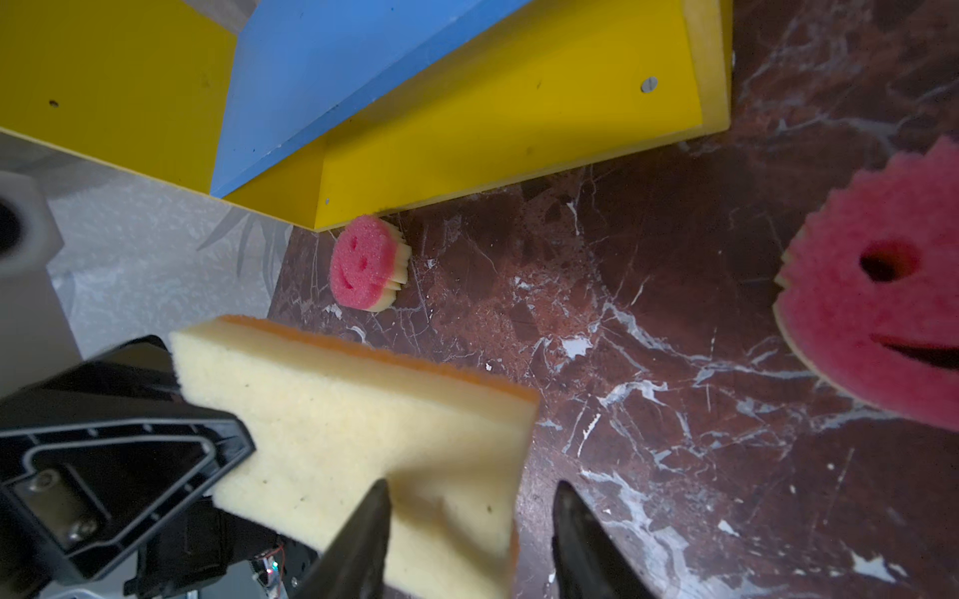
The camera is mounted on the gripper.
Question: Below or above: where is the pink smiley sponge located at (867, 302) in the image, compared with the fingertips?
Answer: above

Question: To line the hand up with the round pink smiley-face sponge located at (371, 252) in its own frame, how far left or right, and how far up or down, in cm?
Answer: 9.8 cm left and 3.0 cm down

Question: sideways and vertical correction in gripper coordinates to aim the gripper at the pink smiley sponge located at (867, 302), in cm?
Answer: 15.8 cm right and 2.8 cm up

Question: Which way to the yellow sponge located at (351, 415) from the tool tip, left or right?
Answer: left

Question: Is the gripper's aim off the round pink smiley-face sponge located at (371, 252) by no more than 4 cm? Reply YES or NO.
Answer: NO

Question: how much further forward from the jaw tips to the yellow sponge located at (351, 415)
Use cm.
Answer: 1.4 cm

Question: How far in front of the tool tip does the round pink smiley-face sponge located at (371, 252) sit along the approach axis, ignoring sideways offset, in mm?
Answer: 282 mm

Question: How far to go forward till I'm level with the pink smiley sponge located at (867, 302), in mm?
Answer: 54 mm

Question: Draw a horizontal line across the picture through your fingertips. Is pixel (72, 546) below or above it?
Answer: below

